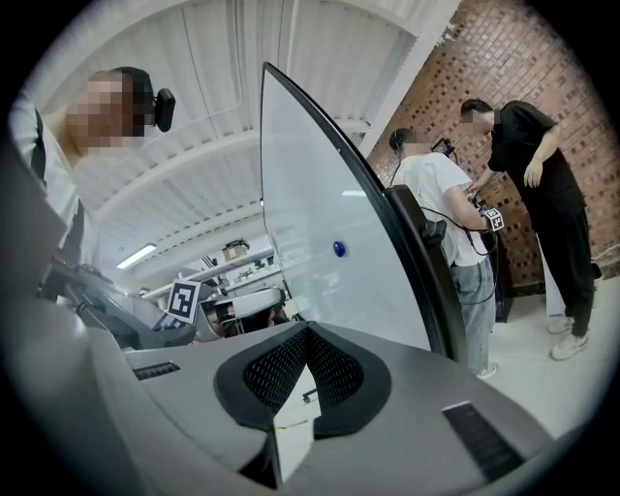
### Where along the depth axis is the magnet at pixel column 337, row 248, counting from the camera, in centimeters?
29.2 centimeters

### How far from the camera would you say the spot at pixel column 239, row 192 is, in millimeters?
2635 millimeters

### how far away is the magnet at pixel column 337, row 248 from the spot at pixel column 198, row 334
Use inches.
11.3 inches

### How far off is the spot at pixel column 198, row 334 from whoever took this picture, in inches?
6.6 inches

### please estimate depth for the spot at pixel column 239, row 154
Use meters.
1.856 meters

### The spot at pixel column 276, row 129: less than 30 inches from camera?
Yes

